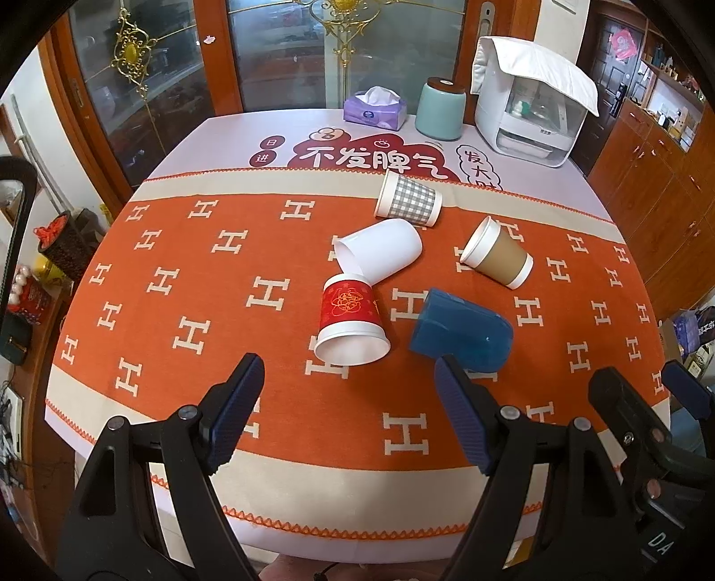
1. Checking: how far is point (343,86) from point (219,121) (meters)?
0.390 m
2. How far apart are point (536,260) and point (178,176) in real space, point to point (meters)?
0.739 m
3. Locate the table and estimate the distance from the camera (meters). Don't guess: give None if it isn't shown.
(250,478), 0.222 m
